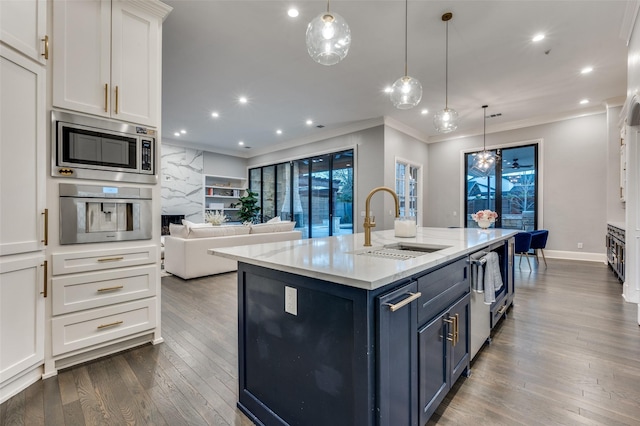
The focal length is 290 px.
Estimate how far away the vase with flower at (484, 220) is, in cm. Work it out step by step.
Opposite edges: (471, 216), (497, 216)
Real span ≈ 31.1 cm
Apparent span = 497 - 471 = 26 px
Distance from the camera = focal length · real span / apparent span = 290 · 31.1 / 26 = 346.9 cm
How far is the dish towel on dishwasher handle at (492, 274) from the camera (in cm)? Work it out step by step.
Opposite edges: (492, 251), (493, 302)
Real span ≈ 36.8 cm
Apparent span = √((493 - 492)² + (302 - 251)²) = 51 px
Distance from the camera = focal length · real span / apparent span = 290 · 36.8 / 51 = 209.3 cm
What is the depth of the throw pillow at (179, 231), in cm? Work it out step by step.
Opposite edges: (169, 230), (188, 230)
Real span ≈ 31.4 cm
Apparent span = 188 - 169 = 19 px
Distance from the camera = focal length · real span / apparent span = 290 · 31.4 / 19 = 479.3 cm
